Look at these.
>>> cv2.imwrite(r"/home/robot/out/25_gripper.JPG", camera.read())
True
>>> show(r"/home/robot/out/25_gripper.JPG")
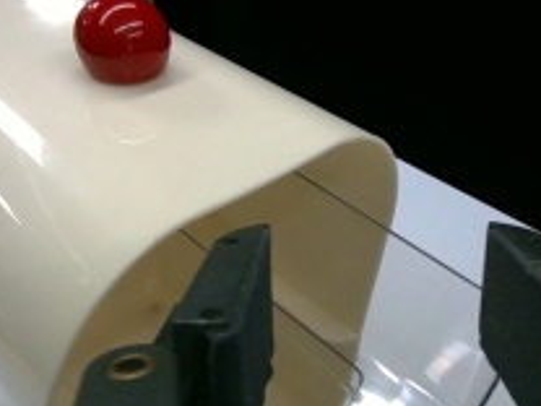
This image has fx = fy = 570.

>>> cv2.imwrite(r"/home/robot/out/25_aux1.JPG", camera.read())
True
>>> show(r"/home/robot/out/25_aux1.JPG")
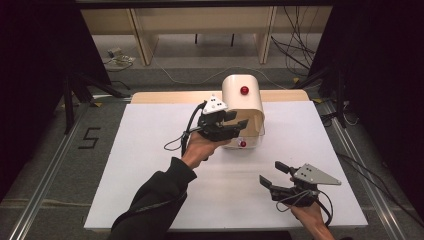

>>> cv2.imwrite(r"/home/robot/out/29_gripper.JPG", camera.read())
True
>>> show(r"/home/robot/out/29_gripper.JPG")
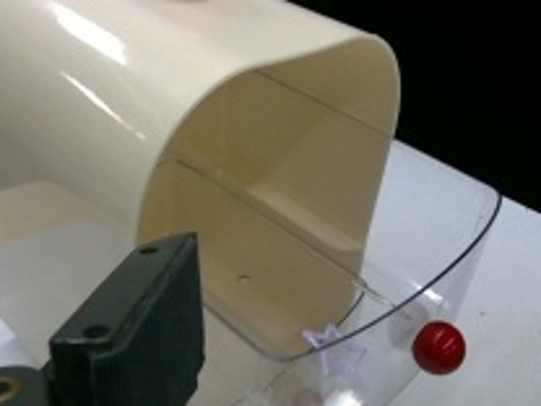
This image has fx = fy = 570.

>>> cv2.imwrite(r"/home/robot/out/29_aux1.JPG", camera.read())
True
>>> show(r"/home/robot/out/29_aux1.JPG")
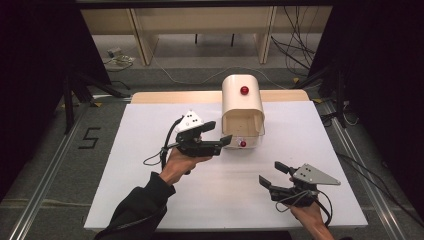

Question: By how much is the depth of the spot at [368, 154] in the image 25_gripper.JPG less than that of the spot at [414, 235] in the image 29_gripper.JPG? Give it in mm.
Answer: 60 mm

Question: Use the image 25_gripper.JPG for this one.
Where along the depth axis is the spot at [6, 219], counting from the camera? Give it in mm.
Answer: 138 mm

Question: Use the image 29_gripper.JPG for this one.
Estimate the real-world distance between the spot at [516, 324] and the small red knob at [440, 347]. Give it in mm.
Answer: 245 mm

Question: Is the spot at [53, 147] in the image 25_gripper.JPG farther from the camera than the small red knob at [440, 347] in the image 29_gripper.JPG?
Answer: no

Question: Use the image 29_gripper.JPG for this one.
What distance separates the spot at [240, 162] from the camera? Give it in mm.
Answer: 314 mm

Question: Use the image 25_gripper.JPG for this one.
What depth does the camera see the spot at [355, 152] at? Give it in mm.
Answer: 185 mm

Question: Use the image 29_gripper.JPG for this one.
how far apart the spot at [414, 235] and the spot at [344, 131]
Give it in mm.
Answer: 56 mm

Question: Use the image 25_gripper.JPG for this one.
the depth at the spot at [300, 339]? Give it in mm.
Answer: 247 mm

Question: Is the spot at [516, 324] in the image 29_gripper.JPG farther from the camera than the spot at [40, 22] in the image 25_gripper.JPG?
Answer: yes

